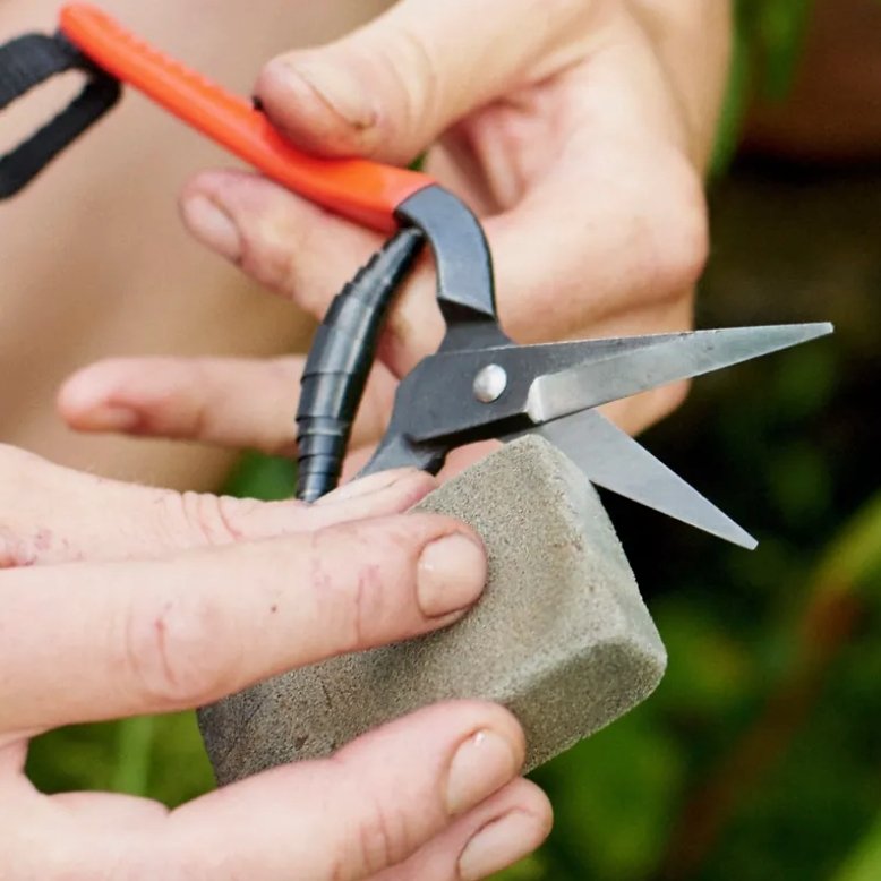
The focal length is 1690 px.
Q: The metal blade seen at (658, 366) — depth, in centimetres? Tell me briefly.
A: Seen from the camera, the metal blade seen at (658, 366) lies at a depth of 28.1cm.
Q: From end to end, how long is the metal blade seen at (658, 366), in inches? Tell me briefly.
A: Judging from the image, the metal blade seen at (658, 366) is about 2.0in long.
